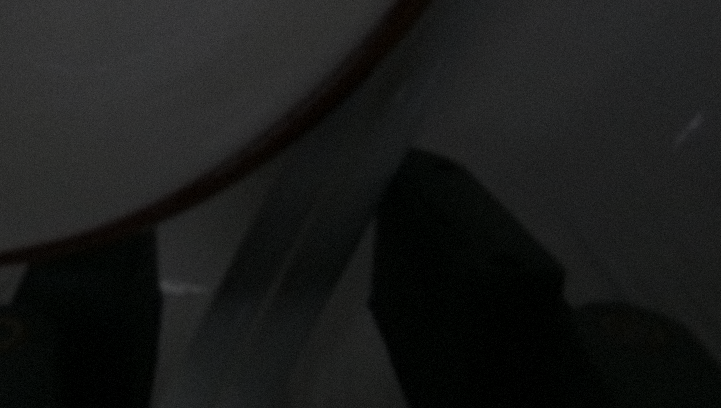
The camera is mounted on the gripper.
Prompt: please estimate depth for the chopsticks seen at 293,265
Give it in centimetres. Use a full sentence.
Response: The scene depth at the chopsticks seen at 293,265 is 9.5 cm.

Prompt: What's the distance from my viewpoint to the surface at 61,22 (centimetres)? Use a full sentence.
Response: The camera sees the surface at 61,22 at a depth of 10.4 cm.

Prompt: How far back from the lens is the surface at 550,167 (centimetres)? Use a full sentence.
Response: The distance from the camera to the surface at 550,167 is 12.9 cm.

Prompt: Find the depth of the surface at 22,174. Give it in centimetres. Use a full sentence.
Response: The surface at 22,174 appears at a camera distance of 7.8 cm.

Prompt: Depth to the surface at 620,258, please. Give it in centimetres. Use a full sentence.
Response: The estimated depth of the surface at 620,258 from the camera is 12.6 cm.

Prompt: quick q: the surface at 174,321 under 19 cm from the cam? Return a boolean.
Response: True

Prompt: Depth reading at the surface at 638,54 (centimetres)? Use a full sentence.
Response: The distance from the camera to the surface at 638,54 comes out to 12.1 cm.

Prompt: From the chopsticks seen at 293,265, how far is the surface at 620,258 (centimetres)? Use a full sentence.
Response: Measured point to point, the chopsticks seen at 293,265 and the surface at 620,258 are 5.6 cm apart.

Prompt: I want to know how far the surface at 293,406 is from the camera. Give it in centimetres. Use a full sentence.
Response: The camera sees the surface at 293,406 at a depth of 13.3 cm.

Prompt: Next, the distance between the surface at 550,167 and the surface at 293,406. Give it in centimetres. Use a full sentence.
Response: From the surface at 550,167 to the surface at 293,406 it is 5.8 cm.

